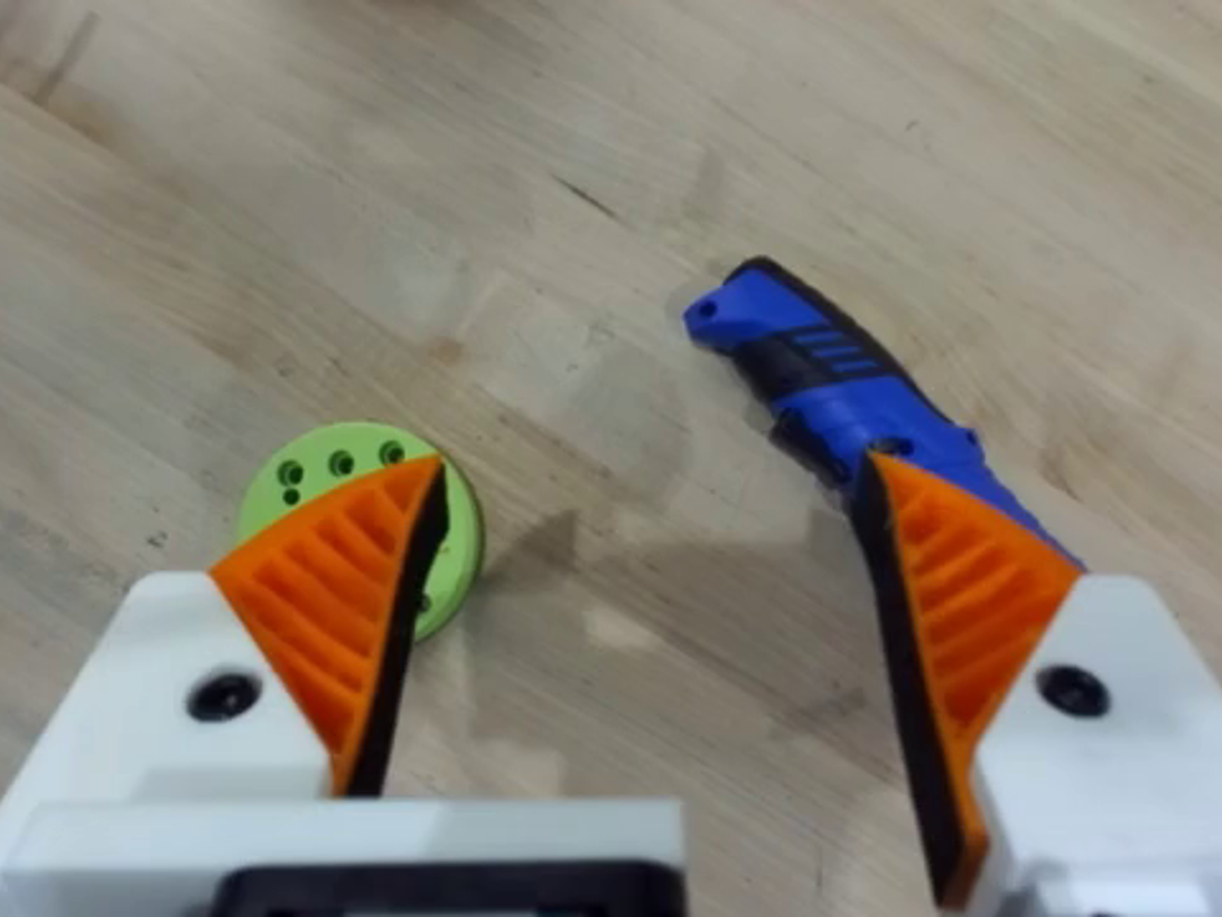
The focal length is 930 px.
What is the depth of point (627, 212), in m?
0.377
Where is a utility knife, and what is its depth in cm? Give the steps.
Pixel: (849, 403)
Edge pixels: (823, 477), (913, 380)
Size in pixels = √((913 − 823)² + (477 − 380)²) = 132 px
True size ≈ 4.8 cm
Depth = focal length × true size / size in pixels = 930 × 4.8 / 132 = 33.8 cm
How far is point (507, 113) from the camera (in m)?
0.381
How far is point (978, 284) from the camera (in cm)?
37.6
